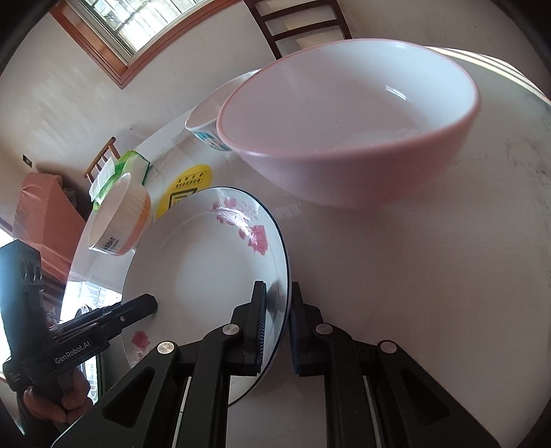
the surface at <335, 219> z distance from camera - 0.14 m
measured depth of the surface at <146, 125> - 1.03 m
the surface at <398, 249>-the surface at <317, 215> closer to camera - The surface at <398, 249>
the surface at <346, 300> z-depth - 0.11 m
viewer distance to the surface at <378, 289> - 0.11 m
straight-line distance the surface at <346, 300> to the surface at <317, 215> - 0.06 m
the surface at <172, 135> distance to camera - 0.40 m
distance the surface at <378, 289> to the surface at <398, 249> - 0.03 m
